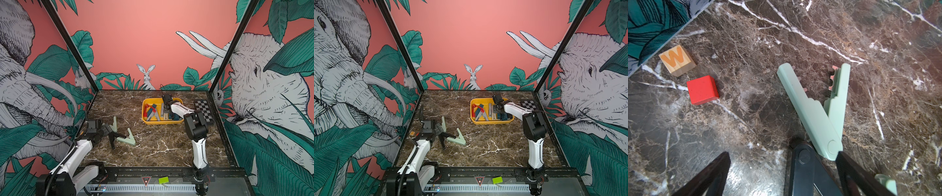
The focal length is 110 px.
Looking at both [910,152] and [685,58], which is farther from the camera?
[910,152]

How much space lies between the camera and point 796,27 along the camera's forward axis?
0.670 ft

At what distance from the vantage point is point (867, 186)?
0.062m

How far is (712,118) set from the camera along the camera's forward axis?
15.6cm

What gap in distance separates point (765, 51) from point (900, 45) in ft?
0.935

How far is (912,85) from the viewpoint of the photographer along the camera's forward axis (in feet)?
0.718

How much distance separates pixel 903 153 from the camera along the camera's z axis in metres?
0.189

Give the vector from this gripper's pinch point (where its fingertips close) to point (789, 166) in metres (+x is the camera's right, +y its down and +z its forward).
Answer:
(0.010, 0.045, 0.061)

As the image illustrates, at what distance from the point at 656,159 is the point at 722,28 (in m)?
0.193

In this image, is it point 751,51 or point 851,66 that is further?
point 851,66

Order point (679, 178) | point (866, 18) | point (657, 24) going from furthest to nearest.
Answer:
1. point (866, 18)
2. point (657, 24)
3. point (679, 178)

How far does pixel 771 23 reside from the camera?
0.198m

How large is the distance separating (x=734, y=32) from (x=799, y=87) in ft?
0.457

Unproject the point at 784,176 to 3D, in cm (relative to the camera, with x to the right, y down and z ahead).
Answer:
(0.3, 10.8, 15.5)

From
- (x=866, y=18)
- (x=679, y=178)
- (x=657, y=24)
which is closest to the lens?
(x=679, y=178)

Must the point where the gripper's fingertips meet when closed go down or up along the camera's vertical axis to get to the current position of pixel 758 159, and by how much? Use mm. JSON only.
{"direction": "down", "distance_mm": 34}

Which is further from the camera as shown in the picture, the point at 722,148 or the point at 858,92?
the point at 858,92

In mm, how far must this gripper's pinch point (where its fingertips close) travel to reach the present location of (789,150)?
68

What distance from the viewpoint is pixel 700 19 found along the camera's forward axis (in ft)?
0.590

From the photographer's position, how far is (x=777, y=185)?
152 millimetres

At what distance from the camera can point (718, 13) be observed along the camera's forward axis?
0.614 feet

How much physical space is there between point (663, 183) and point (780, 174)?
14.4 cm

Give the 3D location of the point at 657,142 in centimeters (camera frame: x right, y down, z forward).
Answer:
(-16.0, 5.7, 14.1)

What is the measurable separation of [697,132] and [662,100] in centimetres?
6.4

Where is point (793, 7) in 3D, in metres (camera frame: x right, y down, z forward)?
(0.022, -0.156, 0.211)

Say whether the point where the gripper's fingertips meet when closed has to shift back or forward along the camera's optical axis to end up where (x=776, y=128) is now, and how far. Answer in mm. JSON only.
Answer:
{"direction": "forward", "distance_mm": 71}

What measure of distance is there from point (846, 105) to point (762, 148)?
15.4cm
